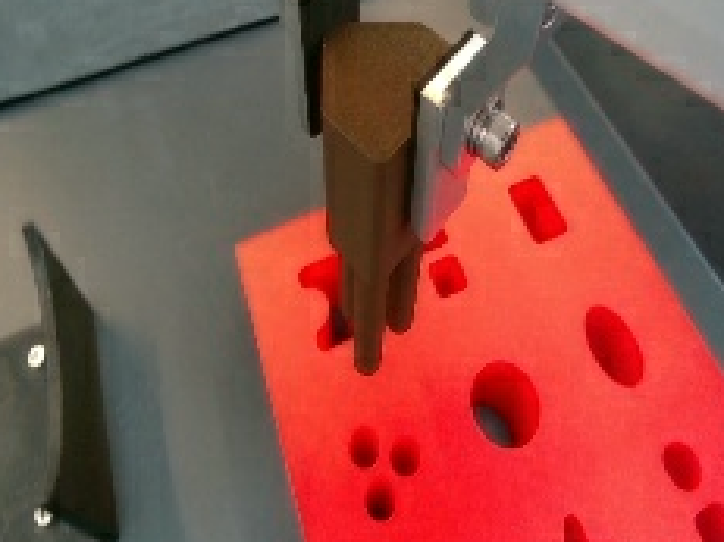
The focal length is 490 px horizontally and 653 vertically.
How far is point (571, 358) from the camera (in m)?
0.262
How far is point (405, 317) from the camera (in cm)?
19.6
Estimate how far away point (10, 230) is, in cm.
35.4
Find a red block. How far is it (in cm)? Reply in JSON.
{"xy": [553, 458], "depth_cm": 24.1}
